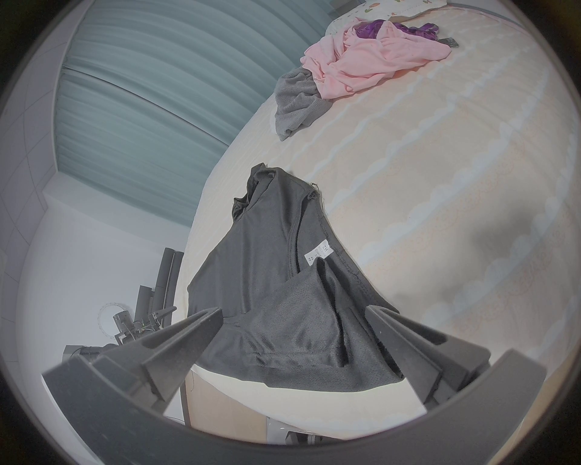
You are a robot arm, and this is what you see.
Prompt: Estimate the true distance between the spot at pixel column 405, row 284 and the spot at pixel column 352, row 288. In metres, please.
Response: Close to 0.05 metres.

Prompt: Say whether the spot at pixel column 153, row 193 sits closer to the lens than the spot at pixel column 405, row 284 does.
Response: No

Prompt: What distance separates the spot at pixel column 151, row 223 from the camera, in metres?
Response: Roughly 1.99 metres from the viewpoint.

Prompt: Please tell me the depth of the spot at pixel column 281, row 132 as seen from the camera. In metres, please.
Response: Roughly 0.33 metres.

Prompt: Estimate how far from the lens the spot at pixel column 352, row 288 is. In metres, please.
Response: Looks like 0.13 metres.

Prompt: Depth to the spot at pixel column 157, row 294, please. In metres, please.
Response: Its depth is about 1.62 metres.

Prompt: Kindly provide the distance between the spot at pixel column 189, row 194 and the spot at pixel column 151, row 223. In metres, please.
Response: About 0.91 metres.

